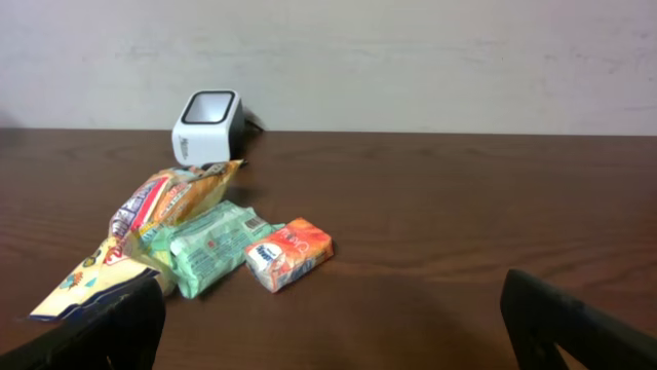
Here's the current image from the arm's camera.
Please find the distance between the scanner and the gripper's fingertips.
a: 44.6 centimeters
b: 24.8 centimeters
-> a
